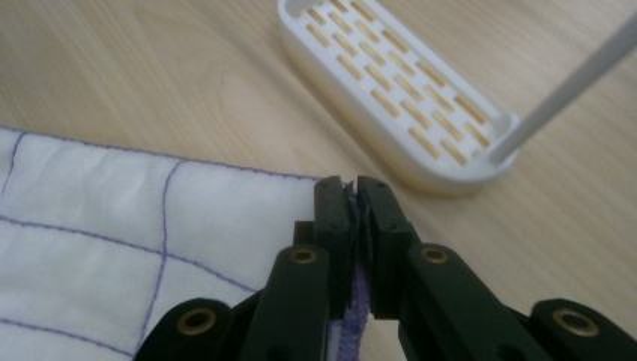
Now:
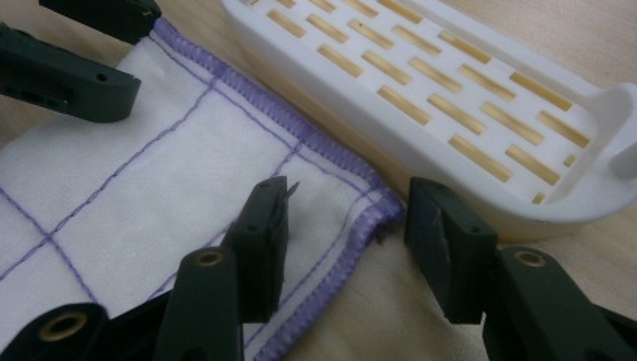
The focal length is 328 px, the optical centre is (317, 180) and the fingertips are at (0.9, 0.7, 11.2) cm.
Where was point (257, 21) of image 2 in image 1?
[299, 31]
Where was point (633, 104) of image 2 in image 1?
[511, 125]
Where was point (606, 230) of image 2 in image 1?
[485, 195]
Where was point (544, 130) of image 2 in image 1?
[466, 133]
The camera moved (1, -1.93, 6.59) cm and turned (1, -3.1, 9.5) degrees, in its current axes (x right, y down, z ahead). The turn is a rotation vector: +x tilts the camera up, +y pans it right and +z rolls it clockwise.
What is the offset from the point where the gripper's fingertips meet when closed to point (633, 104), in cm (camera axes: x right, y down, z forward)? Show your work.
Match in image 1: (511, 125)
Lens distortion: small
With the camera's turn undone = (511, 125) rotated by (-1, 3.1, -9.5) degrees = (523, 95)
Parallax in x = 523 - 633 = -110 px
Pixels from centre = 523 - 317 = 206 px
Depth = (focal length * move right - pixels from centre * move ahead) / parallax = (328 * 1 - 206 * 6.59) / (-110) = (328 - 1357.54) / (-110) = -1029.54 / (-110) = 9.4 cm
Right of the camera = (x - centre x) * depth / focal length = (633 - 317) * 9.4 / 328 = 9.1 cm
Down from the camera = (y - centre y) * depth / focal length = (104 - 180) * 9.4 / 328 = -2.2 cm
Offset = (right, down, depth) - fingertips = (9.1, -2.2, 9.4) - (0.9, 0.7, 11.2) = (8.2, -2.9, -1.8) cm
Would the fingertips close on that exact spot? no
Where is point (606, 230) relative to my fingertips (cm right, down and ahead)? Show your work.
Match in image 1: (485, 195)
Lens distortion: small
With the camera's turn undone = (485, 195) rotated by (-1, 3.1, -9.5) degrees = (509, 171)
Parallax in x = 509 - 606 = -97 px
Pixels from centre = 509 - 317 = 192 px
Depth = (focal length * move right - pixels from centre * move ahead) / parallax = (328 * 1 - 192 * 6.59) / (-97) = (328 - 1265.28) / (-97) = -937.28 / (-97) = 9.7 cm
Right of the camera = (x - centre x) * depth / focal length = (606 - 317) * 9.7 / 328 = 8.5 cm
Down from the camera = (y - centre y) * depth / focal length = (230 - 180) * 9.7 / 328 = 1.5 cm
Offset = (right, down, depth) - fingertips = (8.5, 1.5, 9.7) - (0.9, 0.7, 11.2) = (7.6, 0.8, -1.5) cm
Would the fingertips close on that exact spot? no
